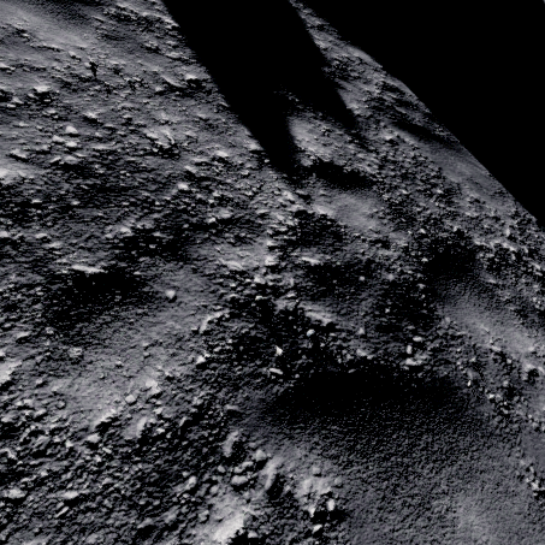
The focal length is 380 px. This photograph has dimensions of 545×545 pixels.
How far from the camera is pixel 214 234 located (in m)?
2.24

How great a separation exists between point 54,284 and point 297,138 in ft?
8.11

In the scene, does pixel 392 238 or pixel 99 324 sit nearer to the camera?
pixel 99 324

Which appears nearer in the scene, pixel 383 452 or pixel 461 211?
pixel 383 452

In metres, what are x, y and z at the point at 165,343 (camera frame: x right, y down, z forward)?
(-0.48, 0.30, 1.70)

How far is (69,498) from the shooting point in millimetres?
1256

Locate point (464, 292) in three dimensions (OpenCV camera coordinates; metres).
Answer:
(1.49, 0.14, 3.10)

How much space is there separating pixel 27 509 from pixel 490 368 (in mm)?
2618

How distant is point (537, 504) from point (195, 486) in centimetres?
182

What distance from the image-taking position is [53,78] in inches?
95.6

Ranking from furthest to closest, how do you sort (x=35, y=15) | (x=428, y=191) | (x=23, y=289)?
(x=428, y=191) → (x=35, y=15) → (x=23, y=289)

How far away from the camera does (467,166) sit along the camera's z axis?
498 centimetres

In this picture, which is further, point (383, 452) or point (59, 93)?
point (59, 93)

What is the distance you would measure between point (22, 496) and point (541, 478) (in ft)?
8.24

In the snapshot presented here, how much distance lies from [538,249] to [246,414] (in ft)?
13.4

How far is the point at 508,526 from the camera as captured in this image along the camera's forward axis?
1988 millimetres

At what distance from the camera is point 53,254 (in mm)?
1704

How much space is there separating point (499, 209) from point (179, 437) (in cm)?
446

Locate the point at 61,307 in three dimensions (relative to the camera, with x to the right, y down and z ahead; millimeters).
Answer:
(-884, 140, 1584)

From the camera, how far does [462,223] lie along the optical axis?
3.87m

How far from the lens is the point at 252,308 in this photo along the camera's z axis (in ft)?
6.70

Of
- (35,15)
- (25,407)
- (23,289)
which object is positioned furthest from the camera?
(35,15)

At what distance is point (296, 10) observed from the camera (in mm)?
6100
